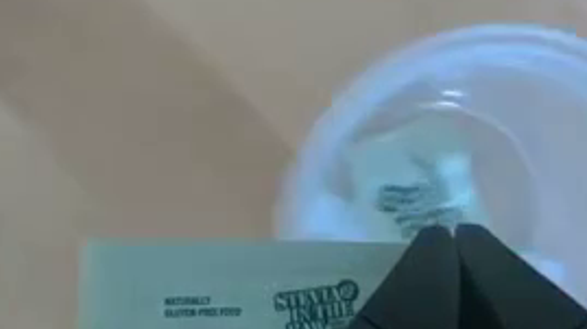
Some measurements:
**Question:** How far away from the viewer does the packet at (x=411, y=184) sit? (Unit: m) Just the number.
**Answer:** 0.211

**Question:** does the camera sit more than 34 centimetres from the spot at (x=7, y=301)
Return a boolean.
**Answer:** False

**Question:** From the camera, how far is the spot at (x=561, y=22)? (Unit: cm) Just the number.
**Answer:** 21.3

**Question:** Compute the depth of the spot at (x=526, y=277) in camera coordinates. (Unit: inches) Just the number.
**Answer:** 3.3

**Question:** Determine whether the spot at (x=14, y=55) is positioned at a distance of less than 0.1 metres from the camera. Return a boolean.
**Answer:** False

